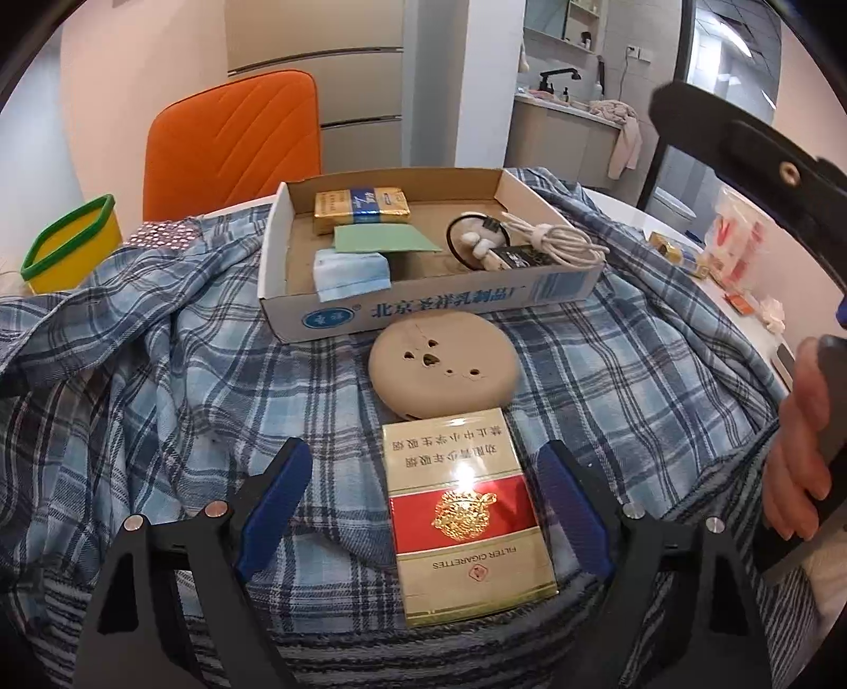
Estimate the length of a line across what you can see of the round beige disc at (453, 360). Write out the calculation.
Actual span: about 8.0 cm
Edge pixels: (368, 372), (516, 353)
Apparent span = sqrt((516 - 368)^2 + (372 - 353)^2) = 149 px
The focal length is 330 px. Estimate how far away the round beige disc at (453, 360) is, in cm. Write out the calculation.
Distance from the camera = focal length * actual span / apparent span = 330 * 8.0 / 149 = 17.7 cm
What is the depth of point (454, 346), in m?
0.178
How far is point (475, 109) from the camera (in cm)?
95.6
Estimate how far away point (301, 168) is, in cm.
37.6
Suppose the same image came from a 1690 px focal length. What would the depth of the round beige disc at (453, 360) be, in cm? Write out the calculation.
Distance from the camera = focal length * actual span / apparent span = 1690 * 8.0 / 149 = 90.7 cm
